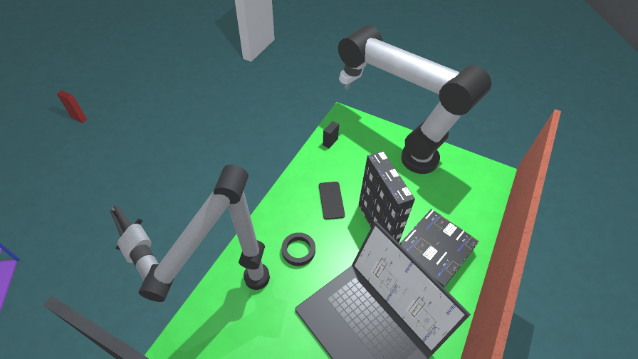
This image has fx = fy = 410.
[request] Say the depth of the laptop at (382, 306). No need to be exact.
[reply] Roughly 121cm
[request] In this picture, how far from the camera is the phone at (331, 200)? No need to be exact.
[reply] Roughly 145cm
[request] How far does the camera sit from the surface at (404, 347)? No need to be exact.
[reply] Roughly 114cm
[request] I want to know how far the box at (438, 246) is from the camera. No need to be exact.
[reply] Roughly 129cm
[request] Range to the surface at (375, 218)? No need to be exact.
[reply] Roughly 133cm
